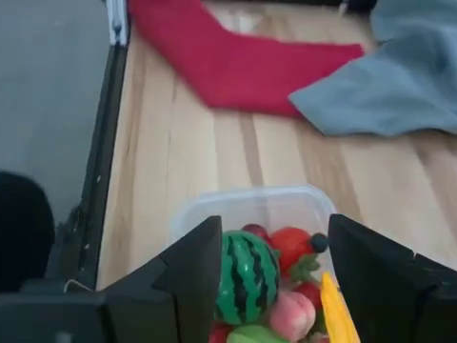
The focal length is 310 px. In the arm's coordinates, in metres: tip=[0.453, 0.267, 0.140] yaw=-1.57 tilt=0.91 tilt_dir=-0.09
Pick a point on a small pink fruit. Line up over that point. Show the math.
Small pink fruit: at (293, 312)
Spot straight below the gripper: (247, 281)
Gap right in the image ≈ 0.032 m
Gap up in the image ≈ -0.015 m
Image right, in the arm's axes = (cos(yaw), sin(yaw)) = (cos(-1.57), sin(-1.57)) = (0.001, -1.000)
Image up, in the arm's axes = (-sin(yaw), cos(yaw)) = (1.000, 0.001)
Move = gap right × image right + gap up × image up = 0.032 × (0.001, -1.000) + (-0.015) × (1.000, 0.001) = (-0.015, -0.032) m
Goal = tip + move = (0.453, 0.267) + (-0.015, -0.032) = (0.438, 0.235) m
Length of the move = √((-0.015)² + (-0.032)²) = 0.035 m
Lined up already (within 0.02 m)? 0.035 ≥ 0.02, so no
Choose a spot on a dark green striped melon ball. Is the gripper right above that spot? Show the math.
Dark green striped melon ball: at (250, 267)
Spot straight below the gripper: (247, 281)
Gap right in the image ≈ 0.003 m
Gap up in the image ≈ 0.008 m
Image right, in the arm's axes = (cos(yaw), sin(yaw)) = (cos(-1.57), sin(-1.57)) = (0.001, -1.000)
Image up, in the arm's axes = (-sin(yaw), cos(yaw)) = (1.000, 0.001)
Move = gap right × image right + gap up × image up = 0.003 × (0.001, -1.000) + 0.008 × (1.000, 0.001) = (0.008, -0.003) m
Goal = tip + move = (0.453, 0.267) + (0.008, -0.003) = (0.461, 0.264) m
Length of the move = √(0.008² + (-0.003)²) = 0.009 m
Lined up (within 0.02 m)? 0.009 < 0.02, so yes
